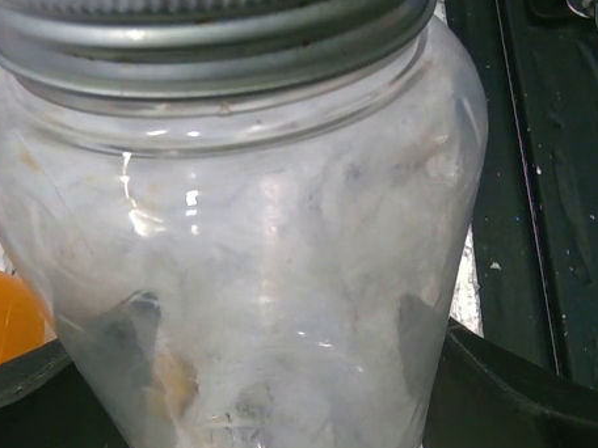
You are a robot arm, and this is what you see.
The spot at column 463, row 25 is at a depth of 0.325 meters.
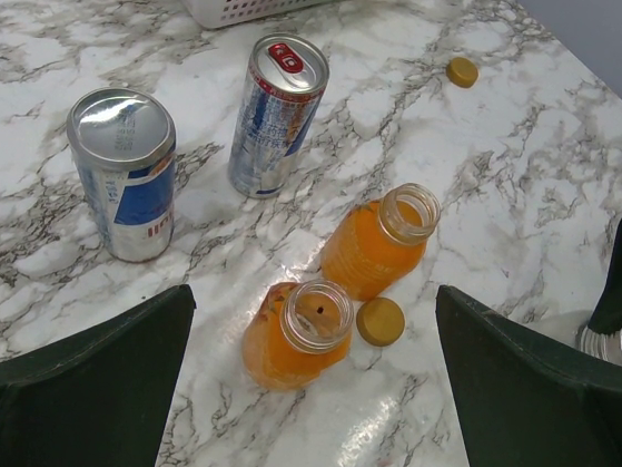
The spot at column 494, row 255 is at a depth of 0.434 meters.
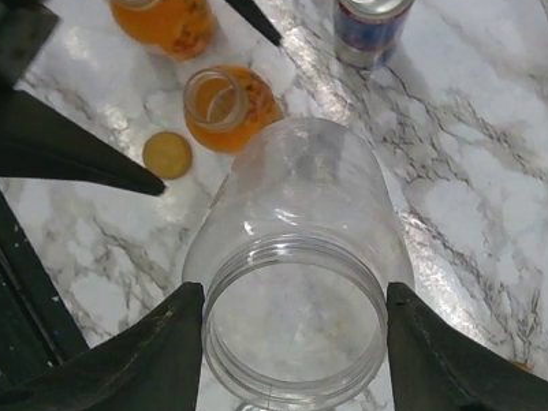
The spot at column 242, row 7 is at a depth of 0.224 meters.
